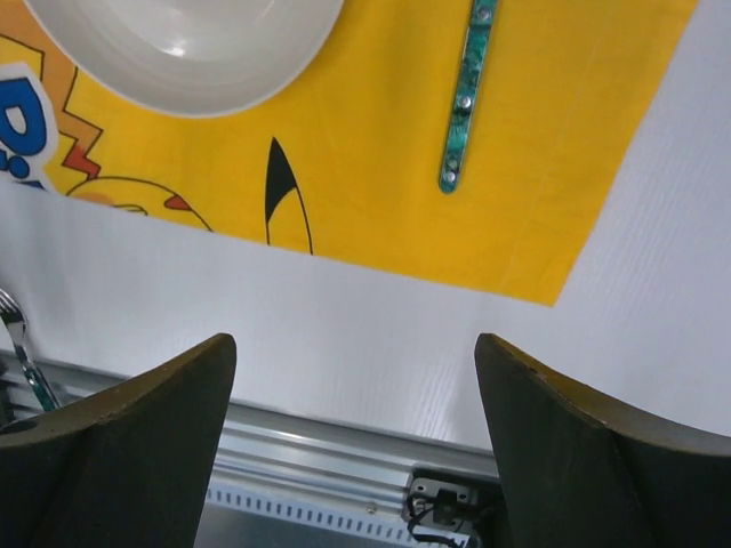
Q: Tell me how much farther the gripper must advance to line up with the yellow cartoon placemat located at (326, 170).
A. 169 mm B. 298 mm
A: A
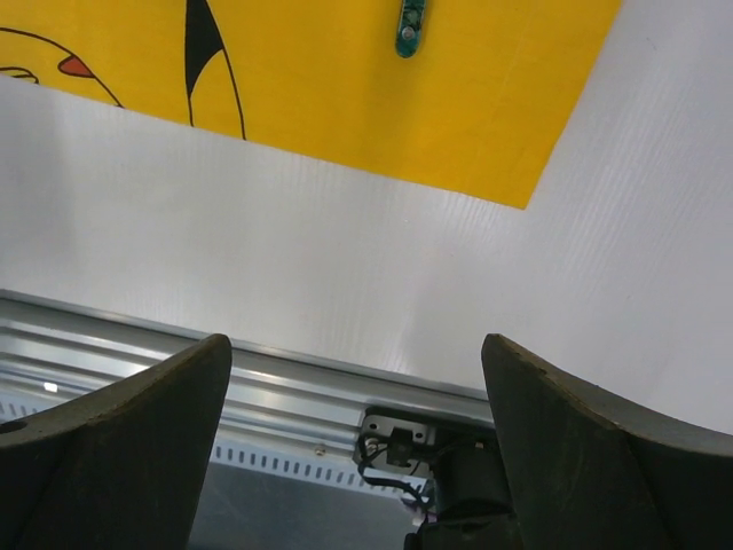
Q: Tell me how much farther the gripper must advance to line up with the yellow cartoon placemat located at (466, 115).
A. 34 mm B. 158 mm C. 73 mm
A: B
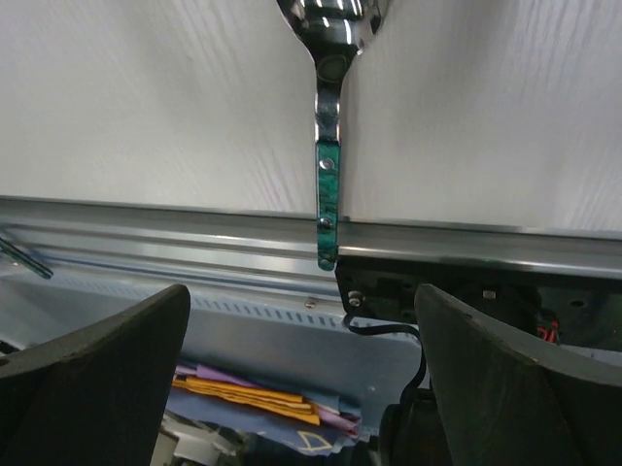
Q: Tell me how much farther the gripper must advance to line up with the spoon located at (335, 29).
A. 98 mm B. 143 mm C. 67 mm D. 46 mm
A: C
